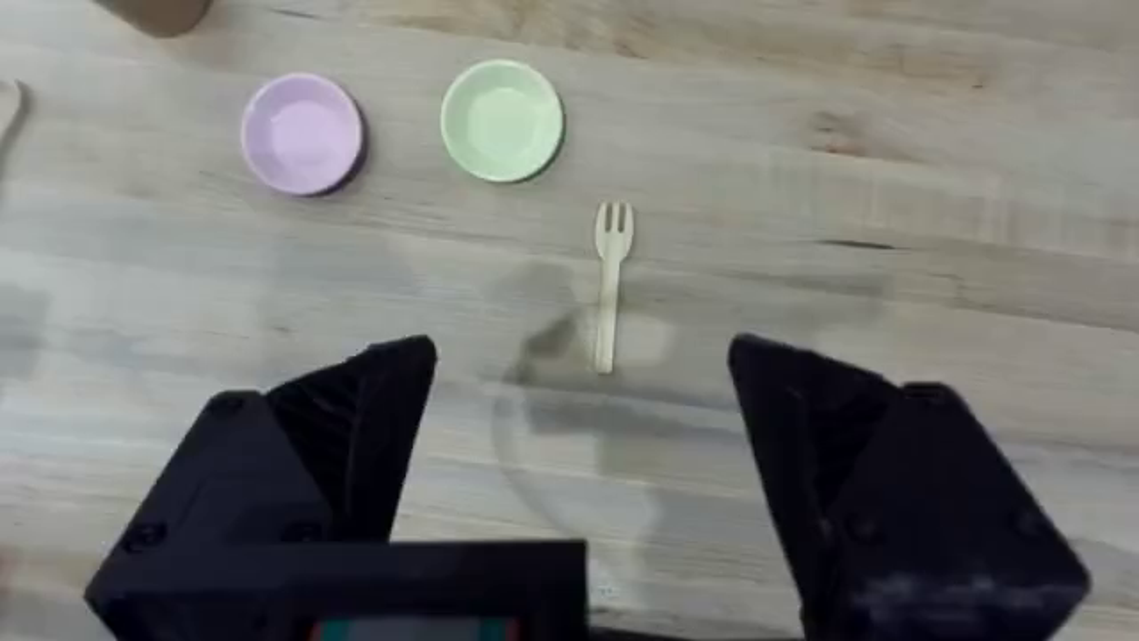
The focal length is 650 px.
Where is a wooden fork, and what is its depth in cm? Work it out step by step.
Location: (611, 282)
Edges: (610, 373), (615, 202)
Size in the image = √((615 − 610)² + (373 − 202)²) = 171 px
True size ≈ 11.3 cm
Distance = focal length × true size ÷ size in the image = 650 × 11.3 ÷ 171 = 43.0 cm
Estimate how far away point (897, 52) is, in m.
0.431
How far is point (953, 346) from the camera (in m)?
0.432
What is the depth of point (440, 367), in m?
0.435
